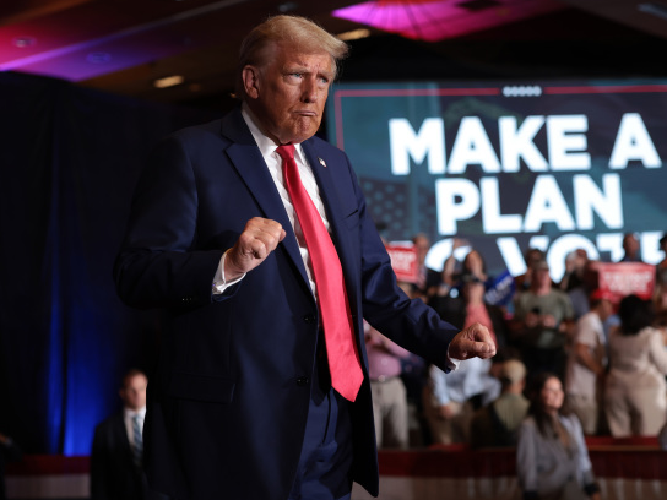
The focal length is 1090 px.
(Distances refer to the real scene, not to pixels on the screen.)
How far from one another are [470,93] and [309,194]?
9.60m

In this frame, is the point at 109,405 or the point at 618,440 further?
the point at 109,405

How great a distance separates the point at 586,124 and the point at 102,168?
16.6ft

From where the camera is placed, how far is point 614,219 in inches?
455

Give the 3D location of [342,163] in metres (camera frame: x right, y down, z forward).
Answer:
(0.02, -0.18, 2.32)

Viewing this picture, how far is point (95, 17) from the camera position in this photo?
8.99 metres

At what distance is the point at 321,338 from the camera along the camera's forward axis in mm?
2045

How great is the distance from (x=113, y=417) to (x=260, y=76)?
411 cm

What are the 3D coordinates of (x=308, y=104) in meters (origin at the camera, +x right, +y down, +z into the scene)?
(-0.05, -0.27, 2.06)

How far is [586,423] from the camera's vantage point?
23.7ft

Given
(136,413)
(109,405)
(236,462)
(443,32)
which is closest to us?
(236,462)

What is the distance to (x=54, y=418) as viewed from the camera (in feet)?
32.1

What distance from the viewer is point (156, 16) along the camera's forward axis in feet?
29.8

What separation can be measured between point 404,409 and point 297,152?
5464 mm

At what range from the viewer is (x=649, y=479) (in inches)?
239

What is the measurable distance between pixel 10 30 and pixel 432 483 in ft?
17.2

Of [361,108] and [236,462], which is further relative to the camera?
[361,108]

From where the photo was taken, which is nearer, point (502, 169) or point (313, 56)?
point (313, 56)

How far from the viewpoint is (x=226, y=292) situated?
190 centimetres

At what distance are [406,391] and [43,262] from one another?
360cm

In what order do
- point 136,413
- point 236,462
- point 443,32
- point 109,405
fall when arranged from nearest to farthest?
point 236,462, point 136,413, point 109,405, point 443,32

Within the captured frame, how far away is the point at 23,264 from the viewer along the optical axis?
950 cm

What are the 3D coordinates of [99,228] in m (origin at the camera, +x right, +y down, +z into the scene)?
(-2.19, -0.20, 10.33)
